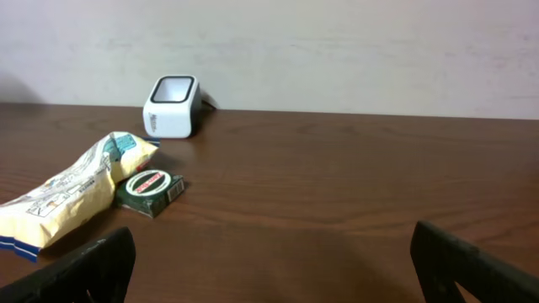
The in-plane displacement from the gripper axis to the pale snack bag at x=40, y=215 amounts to 229 mm to the left and 102 mm down.
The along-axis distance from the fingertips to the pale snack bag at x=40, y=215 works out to 147 mm.
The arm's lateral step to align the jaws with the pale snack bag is 229 mm to the left.
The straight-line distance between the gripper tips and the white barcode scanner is 438 mm.
